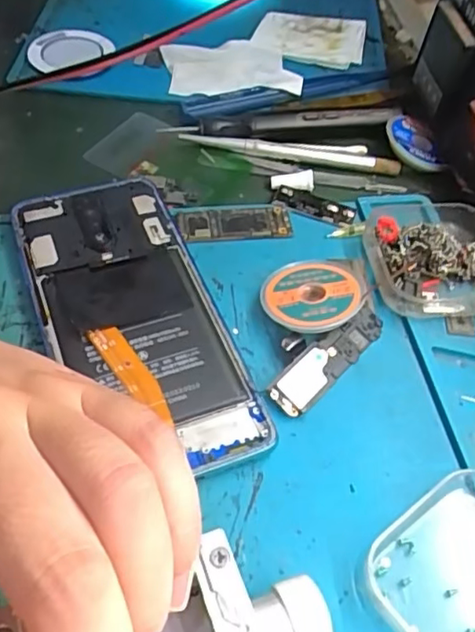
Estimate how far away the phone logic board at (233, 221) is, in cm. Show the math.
Edges: (177, 226), (289, 220)
True size parallel to the image plane ≈ 5.8 cm
Size in the image = √((289 − 177)² + (226 − 220)²) = 112 px
Focal length ≈ 590 px
Depth = focal length × true size / size in the image = 590 × 5.8 / 112 = 30.6 cm
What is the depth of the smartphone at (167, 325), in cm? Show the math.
Edges: (62, 193), (200, 476)
True size parallel to the image plane ≈ 13.9 cm
Size in the image = √((200 − 62)² + (476 − 193)²) = 315 px
Depth = focal length × true size / size in the image = 590 × 13.9 / 315 = 26.0 cm
